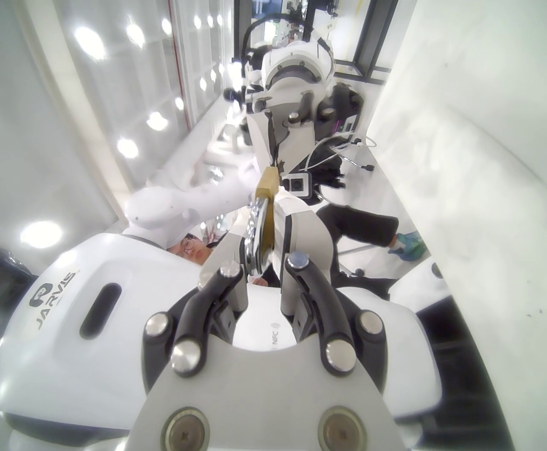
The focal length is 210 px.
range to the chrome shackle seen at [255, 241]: 0.101 metres
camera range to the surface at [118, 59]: 3.343 metres
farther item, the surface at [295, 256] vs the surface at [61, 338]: the surface at [61, 338]
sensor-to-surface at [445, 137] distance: 0.249 metres
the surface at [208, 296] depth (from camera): 0.074 metres
